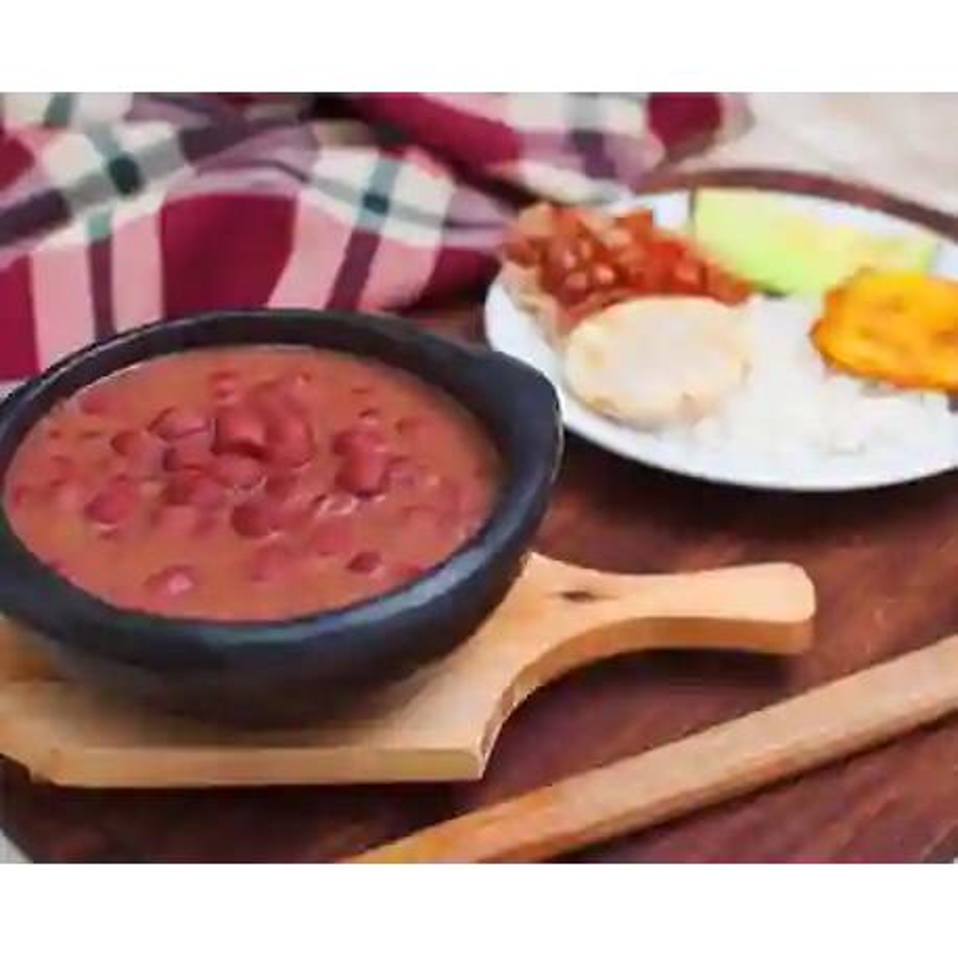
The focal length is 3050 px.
**Question:** Find the depth of the green avocado. Measure in feet.
**Answer:** The green avocado has a depth from the camera of 4.1 feet.

**Question:** wondering how long the green avocado is
Measure in feet.
**Answer:** Measured end to end, the green avocado is approximately 0.3 feet.

